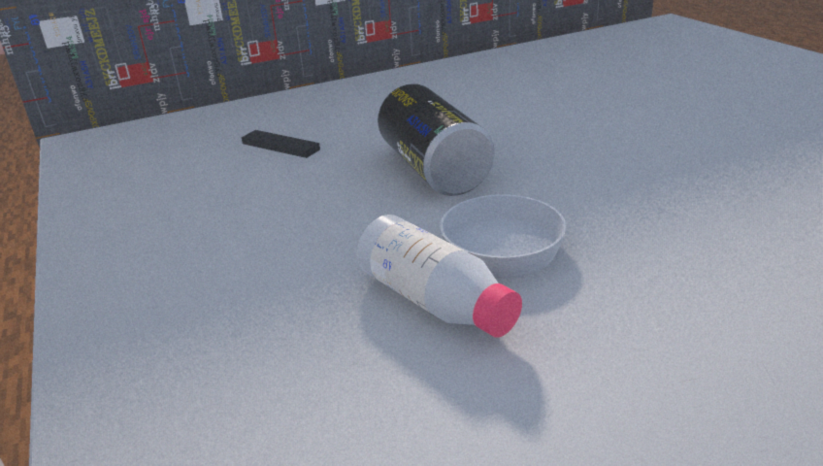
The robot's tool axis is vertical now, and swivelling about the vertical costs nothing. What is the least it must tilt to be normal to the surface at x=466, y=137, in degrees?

approx. 90°

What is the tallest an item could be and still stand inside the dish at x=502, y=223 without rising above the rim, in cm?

approx. 1.8cm

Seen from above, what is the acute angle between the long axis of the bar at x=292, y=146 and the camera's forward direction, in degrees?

approx. 56°

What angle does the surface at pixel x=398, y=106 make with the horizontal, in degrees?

approx. 41°

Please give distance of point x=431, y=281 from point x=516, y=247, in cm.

approx. 11.2cm

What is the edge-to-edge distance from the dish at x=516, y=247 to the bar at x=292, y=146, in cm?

approx. 20.7cm

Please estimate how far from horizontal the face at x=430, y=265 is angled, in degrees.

approx. 35°

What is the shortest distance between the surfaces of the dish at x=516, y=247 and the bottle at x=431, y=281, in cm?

approx. 1.2cm

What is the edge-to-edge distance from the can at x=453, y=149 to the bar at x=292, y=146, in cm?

approx. 6.8cm

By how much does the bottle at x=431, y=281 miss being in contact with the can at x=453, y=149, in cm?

approx. 8.6cm

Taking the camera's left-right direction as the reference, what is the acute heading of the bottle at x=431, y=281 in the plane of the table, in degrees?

approx. 49°

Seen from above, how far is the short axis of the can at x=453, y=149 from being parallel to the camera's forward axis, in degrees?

approx. 68°

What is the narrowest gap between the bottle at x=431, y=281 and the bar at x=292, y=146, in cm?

approx. 21.9cm

